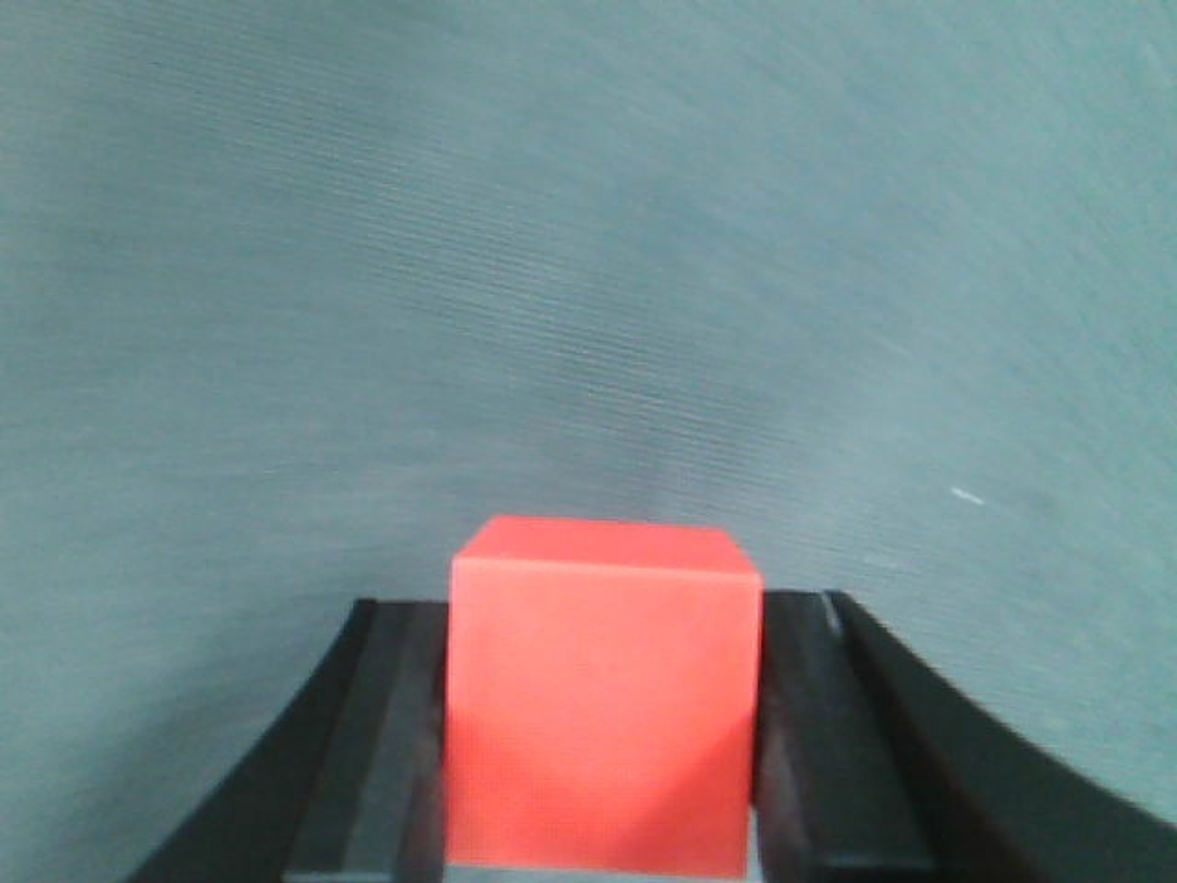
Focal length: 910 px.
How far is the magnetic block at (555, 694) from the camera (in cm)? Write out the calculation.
True span ≈ 3.4 cm
Edge pixels: (445, 689), (756, 704)
Span in pixels = √((756 − 445)² + (704 − 689)²) = 311 px
Distance from the camera = focal length × true span / span in pixels = 910 × 3.4 / 311 = 9.9 cm
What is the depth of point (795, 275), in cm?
16.3
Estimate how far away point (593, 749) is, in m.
0.100
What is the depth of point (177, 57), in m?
0.150
